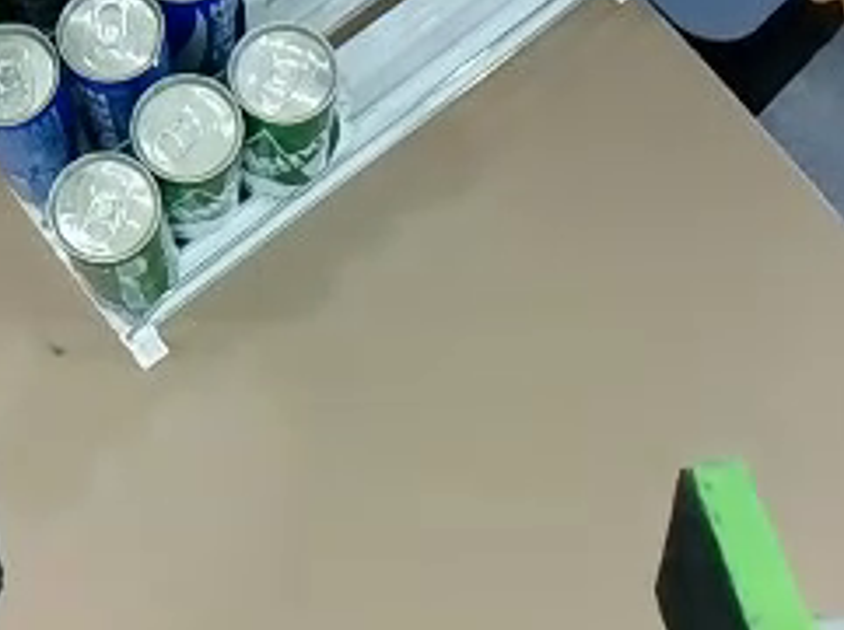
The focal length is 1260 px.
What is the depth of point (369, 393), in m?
0.68
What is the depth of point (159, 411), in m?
0.68
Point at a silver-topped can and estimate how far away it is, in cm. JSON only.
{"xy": [103, 211], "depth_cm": 56.3}
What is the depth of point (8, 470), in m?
0.66
